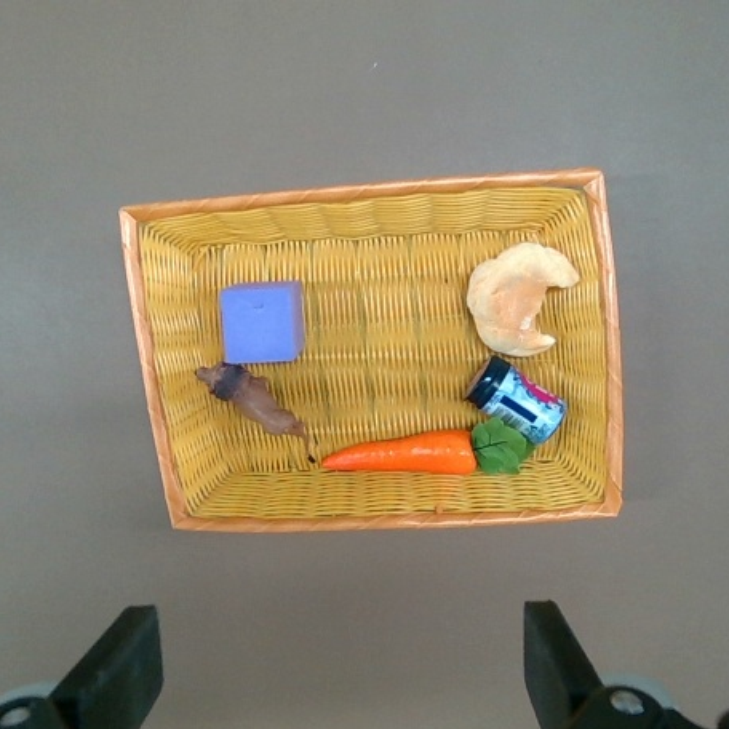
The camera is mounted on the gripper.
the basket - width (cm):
38.8
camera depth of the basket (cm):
55.1
